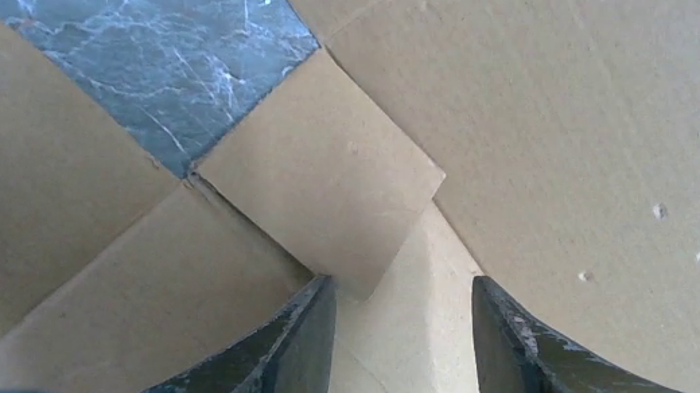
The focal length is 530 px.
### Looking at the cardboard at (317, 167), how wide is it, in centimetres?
6.2 centimetres

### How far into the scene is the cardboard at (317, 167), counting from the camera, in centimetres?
15.8 centimetres

